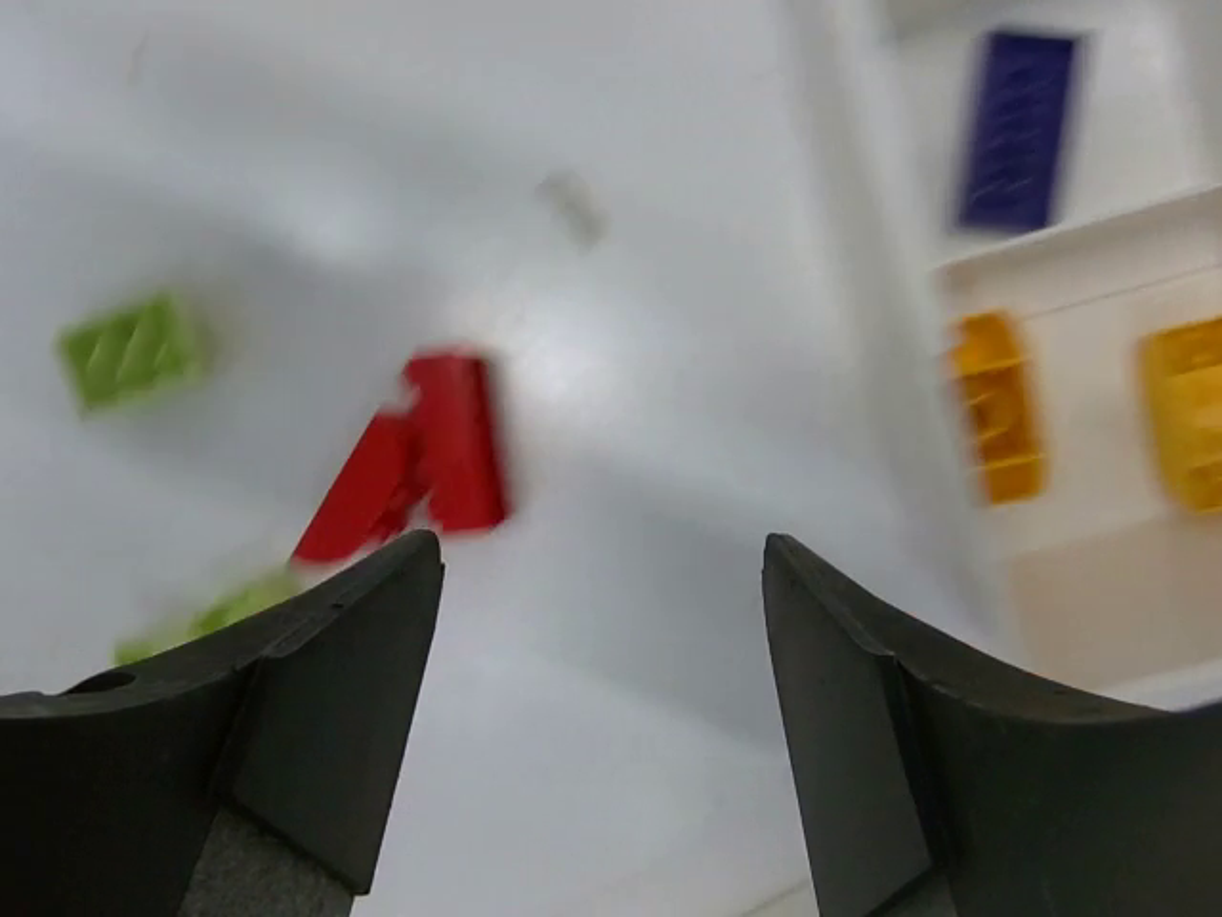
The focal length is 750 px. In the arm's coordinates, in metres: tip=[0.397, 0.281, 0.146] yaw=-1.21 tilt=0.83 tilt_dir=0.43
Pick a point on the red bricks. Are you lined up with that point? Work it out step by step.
Red bricks: pixel (417, 469)
Spot straight below the gripper: (642, 489)
Gap right in the picture: about -0.075 m
Gap up in the picture: about 0.009 m
Picture right, in the arm's axes = (cos(yaw), sin(yaw)) = (cos(-1.21), sin(-1.21)) = (0.353, -0.936)
Picture up, in the arm's axes = (-sin(yaw), cos(yaw)) = (0.936, 0.353)
Move = gap right * picture right + gap up * picture up = -0.075 * (0.353, -0.936) + 0.009 * (0.936, 0.353) = (-0.018, 0.073) m
New position = tip + move = (0.397, 0.281) + (-0.018, 0.073) = (0.379, 0.354) m
Distance to move = sqrt((-0.018)^2 + 0.073^2) = 0.075 m
Lined up (within 0.02 m)? 0.075 >= 0.02, so no
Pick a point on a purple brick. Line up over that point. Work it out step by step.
Purple brick: pixel (1016, 128)
Spot straight below the gripper: (642, 489)
Gap right in the picture: about 0.124 m
Gap up in the picture: about 0.121 m
Picture right, in the arm's axes = (cos(yaw), sin(yaw)) = (cos(-1.21), sin(-1.21)) = (0.353, -0.936)
Picture up, in the arm's axes = (-sin(yaw), cos(yaw)) = (0.936, 0.353)
Move = gap right * picture right + gap up * picture up = 0.124 * (0.353, -0.936) + 0.121 * (0.936, 0.353) = (0.157, -0.073) m
New position = tip + move = (0.397, 0.281) + (0.157, -0.073) = (0.554, 0.208) m
Distance to move = sqrt(0.157^2 + (-0.073)^2) = 0.173 m
Lined up before the move (within 0.02 m)? 0.173 >= 0.02, so no
